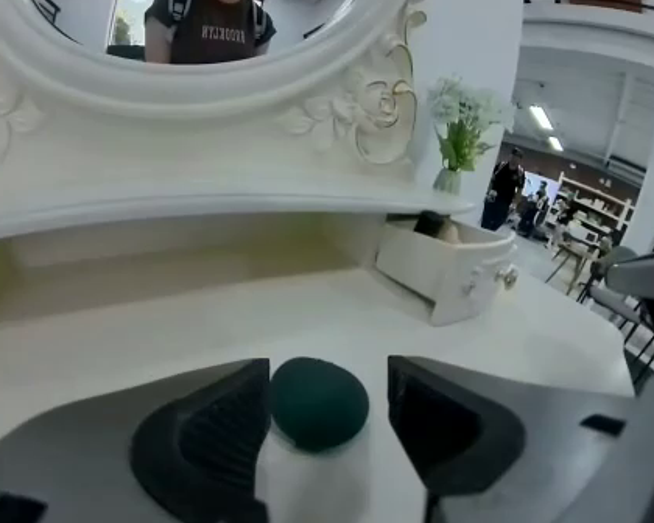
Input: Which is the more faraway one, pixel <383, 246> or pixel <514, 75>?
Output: The more distant is pixel <514, 75>.
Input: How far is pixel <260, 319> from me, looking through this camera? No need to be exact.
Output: 178mm from the camera.
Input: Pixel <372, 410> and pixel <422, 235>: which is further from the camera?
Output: Pixel <422, 235> is more distant.
